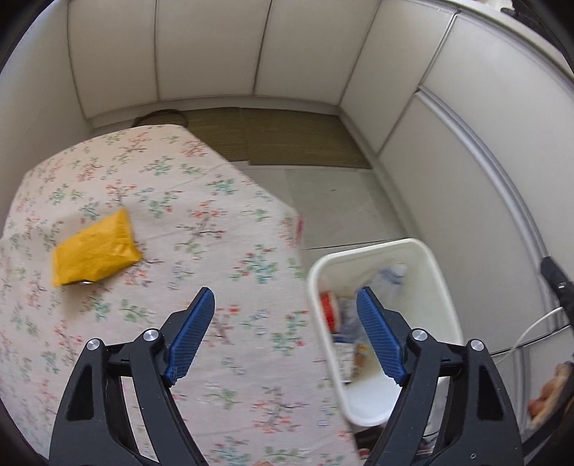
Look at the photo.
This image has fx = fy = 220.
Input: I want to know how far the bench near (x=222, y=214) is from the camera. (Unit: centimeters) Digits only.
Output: 26.4
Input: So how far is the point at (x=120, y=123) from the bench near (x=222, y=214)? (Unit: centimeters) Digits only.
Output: 92.4
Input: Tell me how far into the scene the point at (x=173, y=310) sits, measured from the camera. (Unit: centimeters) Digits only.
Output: 19.6
